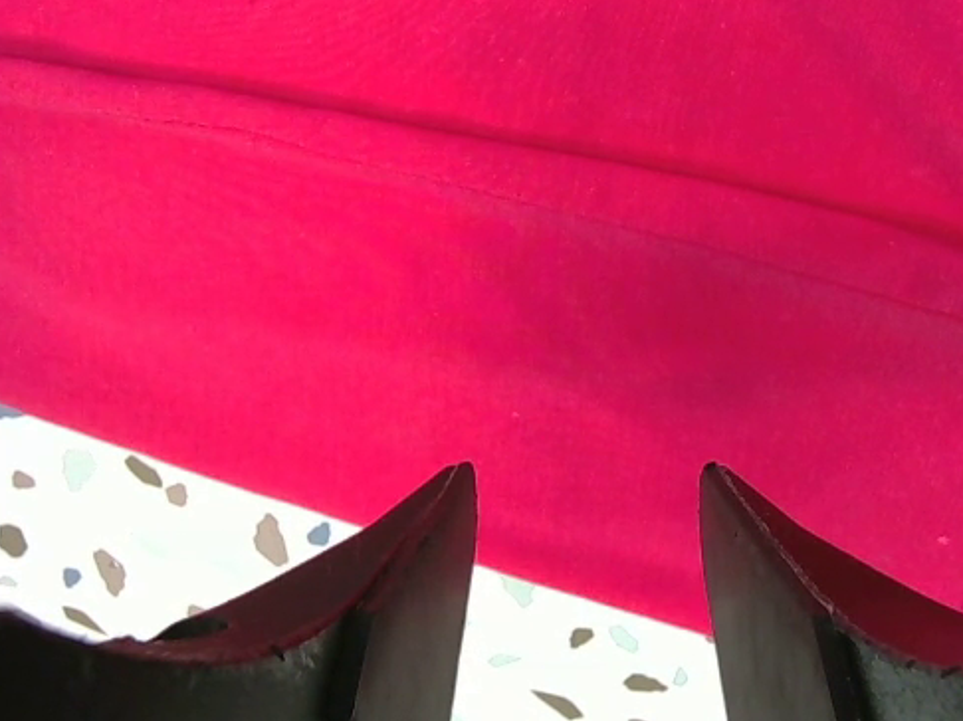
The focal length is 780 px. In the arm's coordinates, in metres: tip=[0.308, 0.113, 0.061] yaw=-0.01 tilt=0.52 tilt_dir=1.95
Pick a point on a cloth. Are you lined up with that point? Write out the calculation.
Cloth: pixel (587, 199)
Going straight down, the gripper lands at: (630, 385)
Gap right in the image ~ -0.009 m
Gap up in the image ~ 0.046 m
Image right, in the arm's axes = (cos(yaw), sin(yaw)) = (cos(-0.01), sin(-0.01)) = (1.000, -0.010)
Image up, in the arm's axes = (-sin(yaw), cos(yaw)) = (0.010, 1.000)
Move = gap right * image right + gap up * image up = -0.009 * (1.000, -0.010) + 0.046 * (0.010, 1.000) = (-0.009, 0.046) m
Target = tip + move = (0.308, 0.113) + (-0.009, 0.046) = (0.299, 0.159) m
Length of the move = sqrt((-0.009)**2 + 0.046**2) = 0.047 m
Lined up (within 0.02 m)? 0.047 >= 0.02, so no
